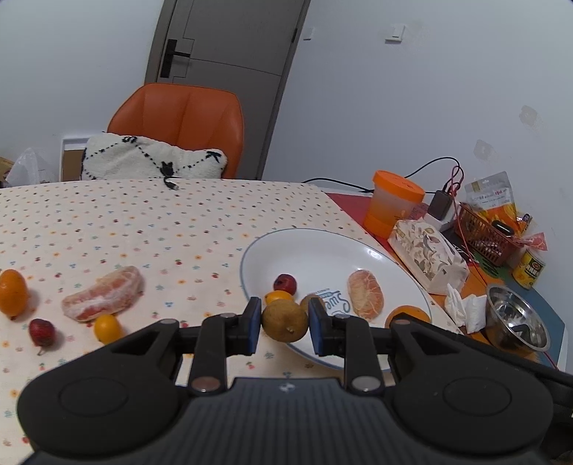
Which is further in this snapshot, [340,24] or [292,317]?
[340,24]

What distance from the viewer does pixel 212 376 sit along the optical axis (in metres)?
0.06

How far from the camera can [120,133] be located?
712mm

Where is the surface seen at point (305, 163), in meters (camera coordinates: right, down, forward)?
(0.104, -0.375, 1.463)

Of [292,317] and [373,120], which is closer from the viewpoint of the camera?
[292,317]

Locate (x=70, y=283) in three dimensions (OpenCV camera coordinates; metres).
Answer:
(-0.212, 0.049, 0.204)

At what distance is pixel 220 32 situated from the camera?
1.24m

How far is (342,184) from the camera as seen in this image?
1.23 m

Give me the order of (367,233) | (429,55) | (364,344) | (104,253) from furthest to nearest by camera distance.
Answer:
(429,55) > (367,233) > (104,253) > (364,344)

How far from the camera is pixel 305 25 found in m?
1.38

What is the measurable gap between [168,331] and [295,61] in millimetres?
1803

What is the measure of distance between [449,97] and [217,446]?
102.0 cm

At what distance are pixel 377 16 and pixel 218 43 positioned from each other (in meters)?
0.89

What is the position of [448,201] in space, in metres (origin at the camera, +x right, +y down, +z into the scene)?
(0.384, -0.076, 0.567)

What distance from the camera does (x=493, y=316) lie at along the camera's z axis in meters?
0.27

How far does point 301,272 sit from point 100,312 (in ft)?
0.71

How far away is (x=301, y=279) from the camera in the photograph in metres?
0.30

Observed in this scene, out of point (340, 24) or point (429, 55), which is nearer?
point (429, 55)

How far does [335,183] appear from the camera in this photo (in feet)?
4.15

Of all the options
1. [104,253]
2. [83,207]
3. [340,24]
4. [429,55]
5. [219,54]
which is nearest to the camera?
[104,253]

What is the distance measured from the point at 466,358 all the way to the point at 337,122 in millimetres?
1313

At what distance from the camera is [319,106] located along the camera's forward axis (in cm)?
133.2

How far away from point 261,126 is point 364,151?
864mm
